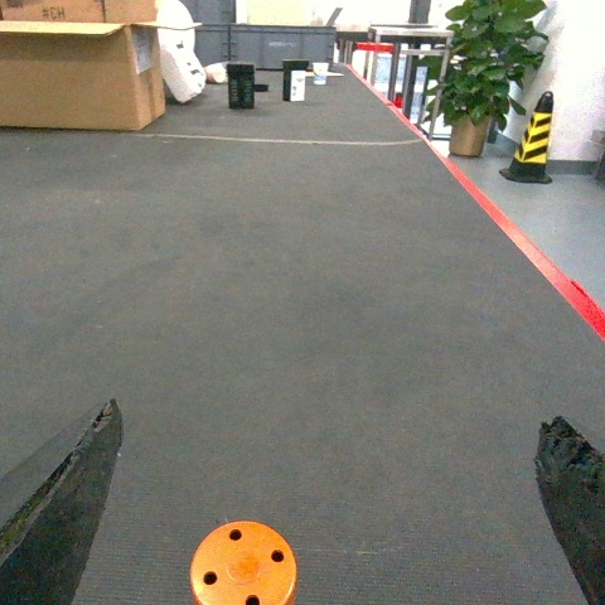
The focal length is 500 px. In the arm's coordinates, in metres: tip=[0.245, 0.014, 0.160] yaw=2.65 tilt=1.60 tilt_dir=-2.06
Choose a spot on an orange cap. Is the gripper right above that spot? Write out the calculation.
Orange cap: pixel (243, 569)
Spot straight below the gripper: below the image
Offset right in the image ≈ -0.016 m
Offset up in the image ≈ 0.061 m
Image right, in the arm's axes = (cos(yaw), sin(yaw)) = (cos(2.65), sin(2.65)) = (-0.882, 0.472)
Image up, in the arm's axes = (-sin(yaw), cos(yaw)) = (-0.472, -0.882)
Move = offset right * image right + offset up * image up = -0.016 * (-0.882, 0.472) + 0.061 * (-0.472, -0.882) = (-0.015, -0.061) m
Target = tip + move = (0.245, 0.014) + (-0.015, -0.061) = (0.230, -0.047) m
Distance to move = sqrt((-0.015)^2 + (-0.061)^2) = 0.063 m
Lined up (within 0.02 m)? 0.063 >= 0.02, so no
